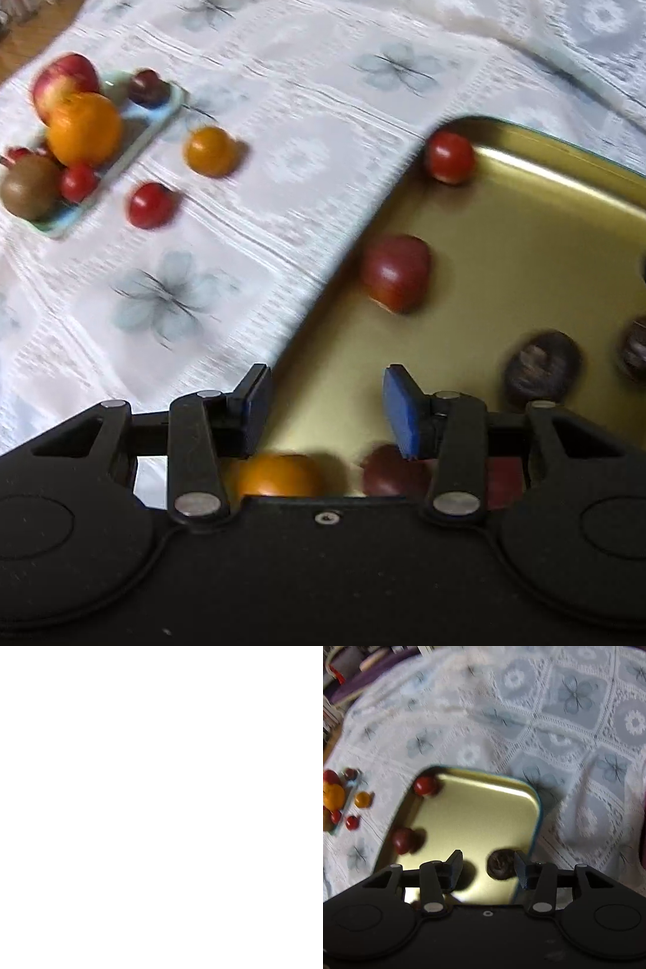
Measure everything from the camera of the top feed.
the dark red plum at <397, 272> est. width = 0.039m
the small teal dish at <113, 152> z distance from camera = 0.353m
point-to-point distance the red tomato at <150, 204>–the gold tray at <546, 217> = 0.273m
depth to the gold tray at <546, 217> = 0.262m
